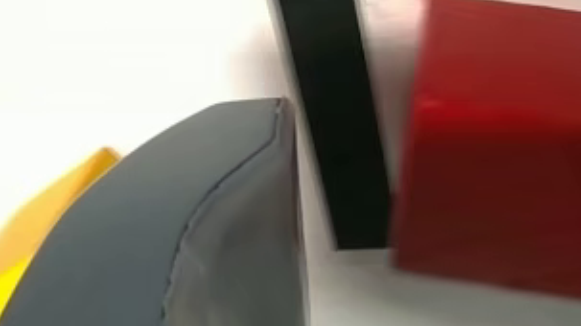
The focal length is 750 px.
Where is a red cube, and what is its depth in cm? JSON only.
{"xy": [528, 142], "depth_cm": 12.0}
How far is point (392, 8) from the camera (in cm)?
15.3
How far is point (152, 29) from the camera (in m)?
0.166
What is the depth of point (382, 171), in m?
0.179
